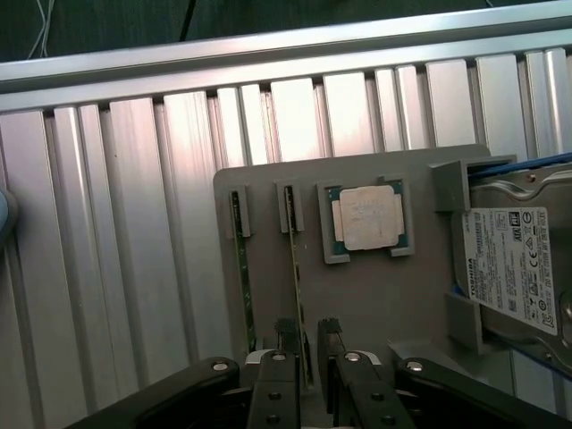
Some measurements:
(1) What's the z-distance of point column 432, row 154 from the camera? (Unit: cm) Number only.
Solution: 26.1
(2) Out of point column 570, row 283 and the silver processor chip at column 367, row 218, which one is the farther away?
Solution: silver processor chip at column 367, row 218
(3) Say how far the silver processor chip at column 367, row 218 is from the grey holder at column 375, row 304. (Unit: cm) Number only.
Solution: 6.5
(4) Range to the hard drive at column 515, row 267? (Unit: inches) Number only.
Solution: 7.4
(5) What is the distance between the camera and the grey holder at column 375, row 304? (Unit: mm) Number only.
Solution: 258
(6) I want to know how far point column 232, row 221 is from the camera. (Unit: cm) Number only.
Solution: 23.2
